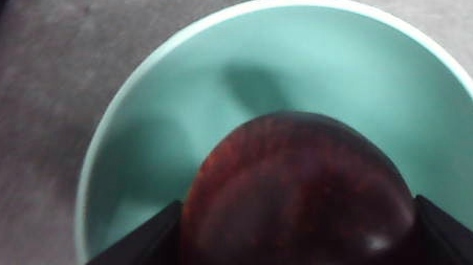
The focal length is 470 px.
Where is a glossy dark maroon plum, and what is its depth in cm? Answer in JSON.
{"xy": [300, 255], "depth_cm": 8.7}
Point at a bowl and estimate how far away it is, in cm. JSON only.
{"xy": [338, 58], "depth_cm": 17.0}
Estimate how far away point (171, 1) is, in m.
0.19
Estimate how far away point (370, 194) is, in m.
0.10
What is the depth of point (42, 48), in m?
0.18
